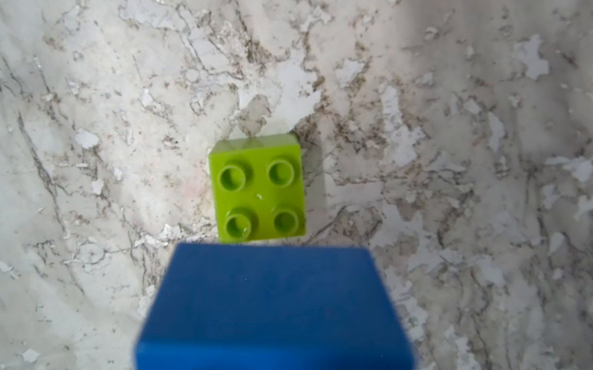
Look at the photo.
- the point at column 546, row 78 vs the lime green brick @ column 258, row 189, which is further away
- The point at column 546, row 78.
- What depth does the camera see the point at column 134, row 76 at?
- Around 116 millimetres.
- distance camera the point at column 166, row 128
- Around 124 millimetres.
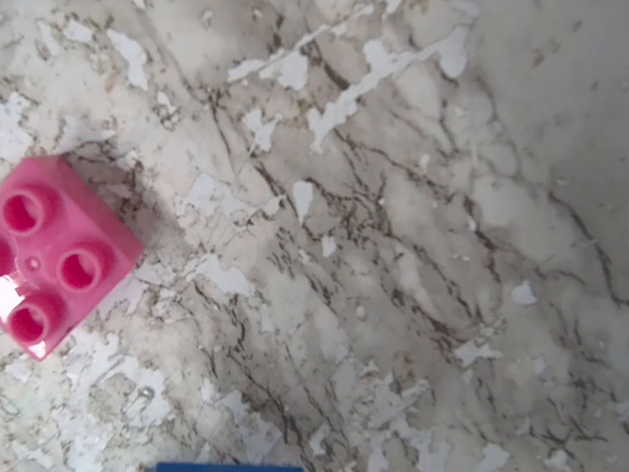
- the pink brick @ column 40, row 256 vs the point at column 565, row 171, which is further away
- The point at column 565, row 171.
- What depth does the camera see the point at column 233, row 442 at?
- Around 133 millimetres.
- distance camera the point at column 173, row 329
- Around 124 millimetres.
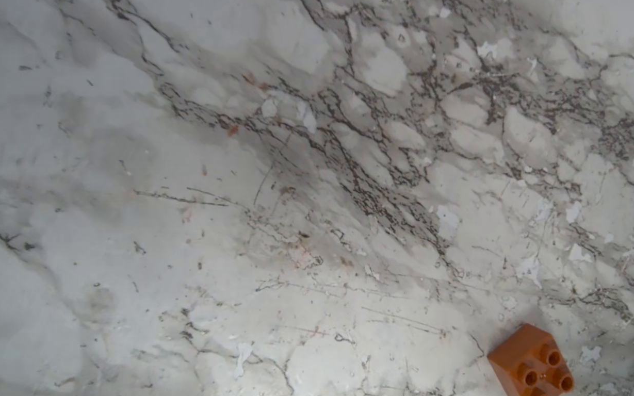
- What depth does the camera see the orange brick @ column 530, row 367 at?
- Around 163 millimetres.
- distance camera the point at column 475, row 301
- Around 183 millimetres.
